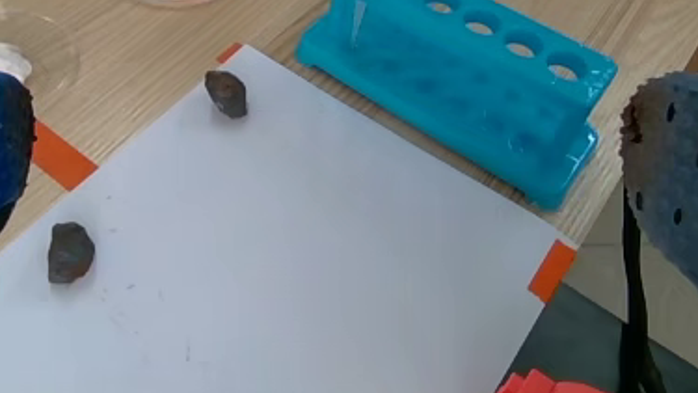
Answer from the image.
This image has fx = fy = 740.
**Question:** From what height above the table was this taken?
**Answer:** About 307 mm

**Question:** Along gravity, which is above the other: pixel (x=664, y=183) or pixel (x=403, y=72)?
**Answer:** Pixel (x=664, y=183)

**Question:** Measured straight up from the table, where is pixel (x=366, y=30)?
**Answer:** About 32 mm

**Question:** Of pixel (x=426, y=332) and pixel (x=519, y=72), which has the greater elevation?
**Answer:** Pixel (x=519, y=72)

